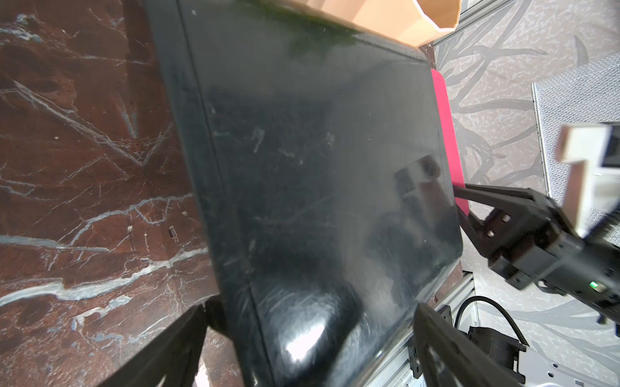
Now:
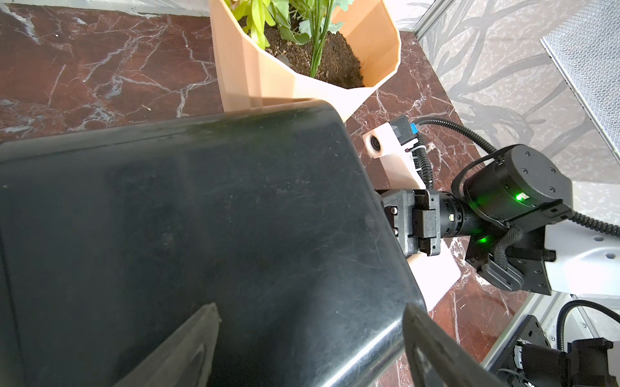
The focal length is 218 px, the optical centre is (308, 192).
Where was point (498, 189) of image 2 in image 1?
moved
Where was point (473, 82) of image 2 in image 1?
[463, 104]
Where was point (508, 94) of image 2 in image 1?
[486, 125]
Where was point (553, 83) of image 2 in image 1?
[521, 128]
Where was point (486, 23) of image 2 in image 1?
[491, 55]
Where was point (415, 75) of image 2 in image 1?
hidden
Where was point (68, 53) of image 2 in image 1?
out of view
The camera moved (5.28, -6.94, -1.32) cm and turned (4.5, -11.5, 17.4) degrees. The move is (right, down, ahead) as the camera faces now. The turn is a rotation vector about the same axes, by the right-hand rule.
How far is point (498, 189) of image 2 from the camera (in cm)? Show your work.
Same point in image 1: it moved, so can't triangulate
Estimated depth: about 22.0 cm
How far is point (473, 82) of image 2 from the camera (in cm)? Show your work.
Same point in image 1: (463, 104)
Lens distortion: small, but non-square pixels can throw off triangulation
Estimated depth: about 62.3 cm
